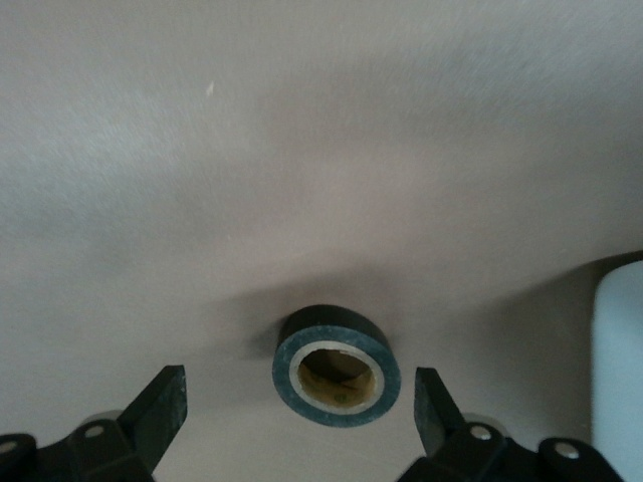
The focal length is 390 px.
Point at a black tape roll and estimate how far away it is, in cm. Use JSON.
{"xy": [336, 372], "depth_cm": 17.6}
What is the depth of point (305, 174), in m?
0.150
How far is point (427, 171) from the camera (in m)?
0.151
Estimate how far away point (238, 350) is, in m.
0.174
